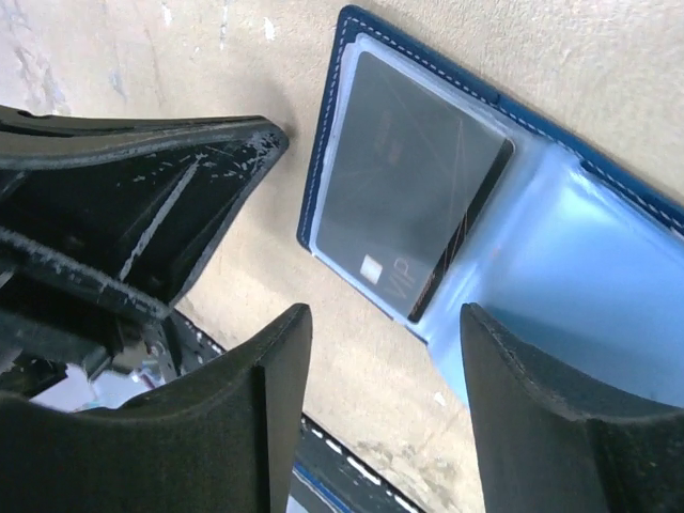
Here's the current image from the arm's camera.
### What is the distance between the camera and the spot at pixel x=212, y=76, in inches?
around 8.4 inches

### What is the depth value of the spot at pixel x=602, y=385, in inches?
around 3.1 inches

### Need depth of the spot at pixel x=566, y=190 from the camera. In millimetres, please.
around 110 millimetres

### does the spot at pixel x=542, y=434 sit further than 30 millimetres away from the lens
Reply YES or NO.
YES

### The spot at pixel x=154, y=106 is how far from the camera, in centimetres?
around 26.5 centimetres

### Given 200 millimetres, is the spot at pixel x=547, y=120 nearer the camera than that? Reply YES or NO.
YES

